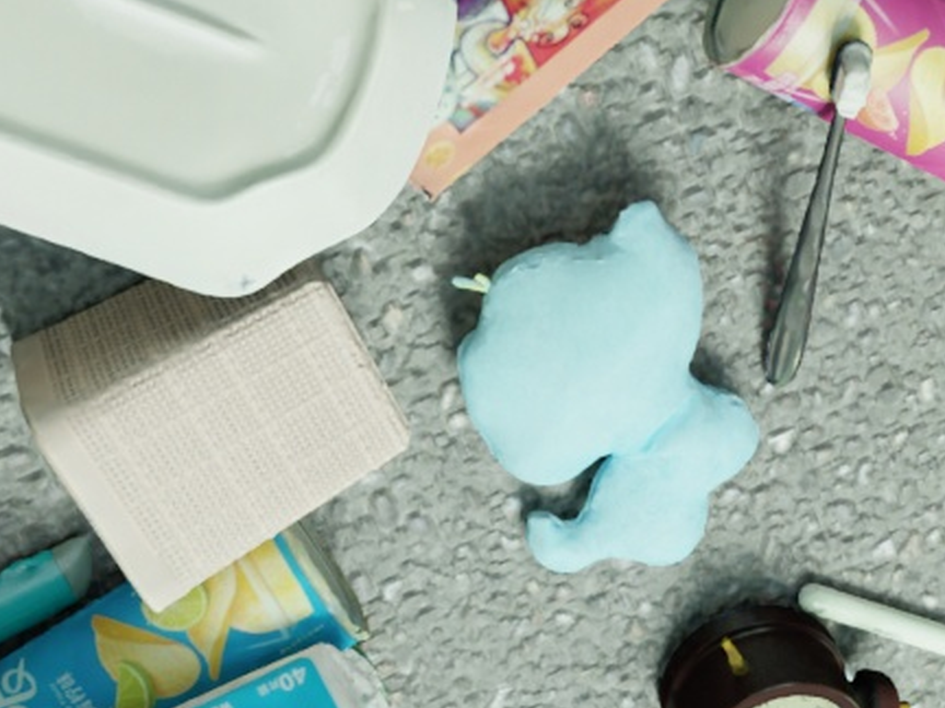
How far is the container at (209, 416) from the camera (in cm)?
72.3
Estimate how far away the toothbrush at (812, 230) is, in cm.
76.3
